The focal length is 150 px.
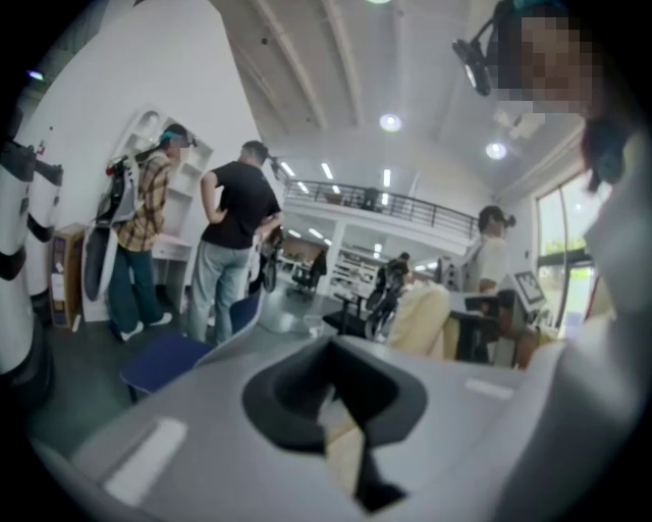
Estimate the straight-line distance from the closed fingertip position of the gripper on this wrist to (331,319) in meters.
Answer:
1.465

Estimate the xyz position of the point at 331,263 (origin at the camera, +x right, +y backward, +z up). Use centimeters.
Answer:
(13.6, -426.3, -6.5)

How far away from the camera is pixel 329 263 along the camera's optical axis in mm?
4280

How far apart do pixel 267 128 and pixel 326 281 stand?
6.233m

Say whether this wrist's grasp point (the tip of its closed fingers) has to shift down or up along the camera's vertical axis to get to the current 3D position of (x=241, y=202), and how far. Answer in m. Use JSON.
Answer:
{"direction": "up", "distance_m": 0.444}

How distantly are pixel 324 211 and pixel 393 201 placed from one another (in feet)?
6.854

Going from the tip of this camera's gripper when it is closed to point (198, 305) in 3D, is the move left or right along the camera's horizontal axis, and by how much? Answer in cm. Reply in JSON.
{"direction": "left", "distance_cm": 87.9}

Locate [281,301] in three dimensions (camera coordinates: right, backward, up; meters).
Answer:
(-0.886, -2.915, -0.790)

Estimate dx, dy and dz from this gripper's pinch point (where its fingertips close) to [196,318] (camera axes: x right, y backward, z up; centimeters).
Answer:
(-91.2, -73.2, -34.5)

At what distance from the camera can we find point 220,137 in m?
1.345

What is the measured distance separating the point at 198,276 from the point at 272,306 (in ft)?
5.948

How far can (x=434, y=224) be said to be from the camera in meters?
3.851

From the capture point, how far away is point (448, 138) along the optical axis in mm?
3181

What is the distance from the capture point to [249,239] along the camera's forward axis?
1.047 m

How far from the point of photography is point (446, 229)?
12.226 ft

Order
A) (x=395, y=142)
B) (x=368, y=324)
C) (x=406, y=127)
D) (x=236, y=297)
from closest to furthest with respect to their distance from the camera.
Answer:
(x=236, y=297), (x=368, y=324), (x=406, y=127), (x=395, y=142)

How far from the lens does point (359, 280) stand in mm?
5041

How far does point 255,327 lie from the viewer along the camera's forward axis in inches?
66.54

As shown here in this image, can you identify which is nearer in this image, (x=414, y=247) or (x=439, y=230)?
(x=439, y=230)

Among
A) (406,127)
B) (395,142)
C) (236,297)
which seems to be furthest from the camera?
(395,142)

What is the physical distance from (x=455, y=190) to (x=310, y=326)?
5846 millimetres

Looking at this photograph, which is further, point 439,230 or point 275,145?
point 275,145

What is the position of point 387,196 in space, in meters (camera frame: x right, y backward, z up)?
(1.840, -4.274, 1.967)

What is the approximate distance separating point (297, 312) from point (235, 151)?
2675 mm

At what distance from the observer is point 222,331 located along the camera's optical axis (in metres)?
1.015

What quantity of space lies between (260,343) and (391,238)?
4227 mm
